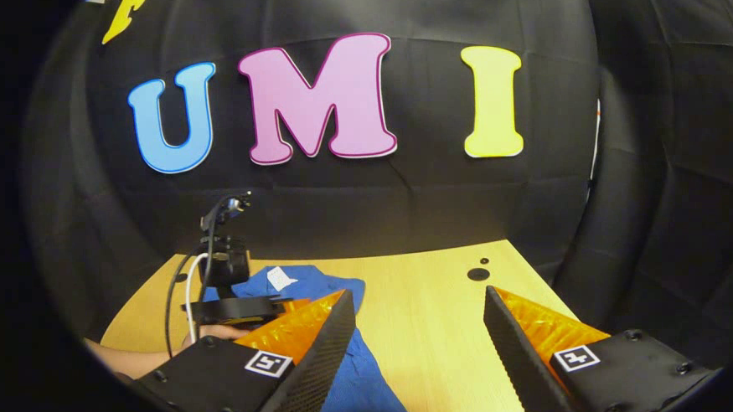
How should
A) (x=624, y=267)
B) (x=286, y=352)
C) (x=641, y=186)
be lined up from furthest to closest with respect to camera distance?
1. (x=624, y=267)
2. (x=641, y=186)
3. (x=286, y=352)

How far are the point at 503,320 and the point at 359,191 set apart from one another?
1.954 feet

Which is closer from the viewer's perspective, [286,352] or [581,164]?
[286,352]

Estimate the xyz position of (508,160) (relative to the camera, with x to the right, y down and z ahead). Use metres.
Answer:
(0.382, -0.137, 0.647)

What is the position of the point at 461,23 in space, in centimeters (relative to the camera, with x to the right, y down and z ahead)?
(22.7, -53.4, 50.7)

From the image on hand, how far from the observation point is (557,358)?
0.059 metres

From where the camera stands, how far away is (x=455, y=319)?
0.485 meters

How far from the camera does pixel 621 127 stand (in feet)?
1.661

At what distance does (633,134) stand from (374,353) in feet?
3.127

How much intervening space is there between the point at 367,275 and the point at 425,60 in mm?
638

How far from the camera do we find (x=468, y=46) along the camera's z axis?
532 mm

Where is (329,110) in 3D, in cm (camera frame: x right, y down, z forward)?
(-9.3, -25.0, 59.4)

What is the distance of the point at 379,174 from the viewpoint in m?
0.664

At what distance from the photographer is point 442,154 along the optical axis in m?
0.642

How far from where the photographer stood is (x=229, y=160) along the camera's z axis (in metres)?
0.652

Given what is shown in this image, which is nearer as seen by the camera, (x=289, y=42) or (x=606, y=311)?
(x=289, y=42)

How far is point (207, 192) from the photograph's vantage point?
2.258 feet

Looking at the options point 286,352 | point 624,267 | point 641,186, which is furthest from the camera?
point 624,267

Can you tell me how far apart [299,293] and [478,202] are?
549mm

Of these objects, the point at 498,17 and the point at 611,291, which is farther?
the point at 611,291

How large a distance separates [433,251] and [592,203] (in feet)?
1.891

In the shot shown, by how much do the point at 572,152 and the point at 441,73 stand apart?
49.9cm

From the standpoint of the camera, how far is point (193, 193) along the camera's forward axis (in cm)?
69.0
